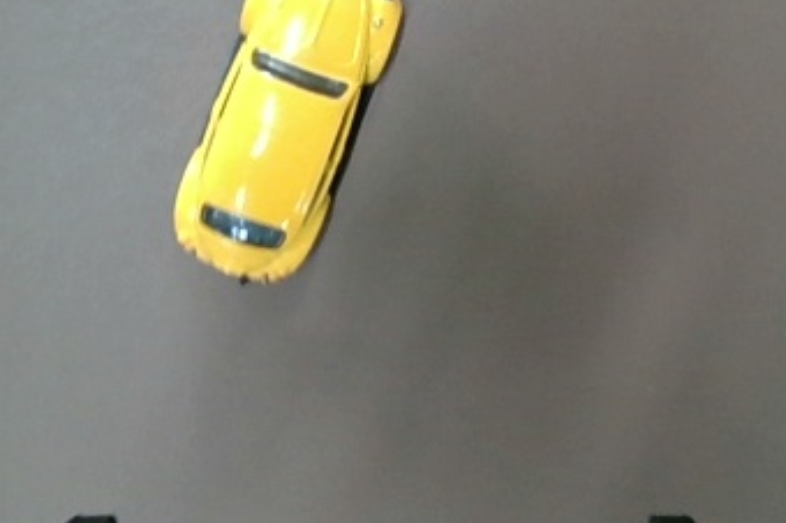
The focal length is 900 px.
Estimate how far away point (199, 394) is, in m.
0.310
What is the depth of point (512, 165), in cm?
31.2
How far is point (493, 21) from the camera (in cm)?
30.4
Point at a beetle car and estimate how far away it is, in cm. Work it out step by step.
Position in the image: (320, 21)
Edge pixels: (217, 94), (347, 142)
Size in pixels = √((347 − 217)² + (142 − 94)²) = 139 px
Physical size ≈ 4.2 cm
Depth = focal length × physical size / size in pixels = 900 × 4.2 / 139 = 27.2 cm
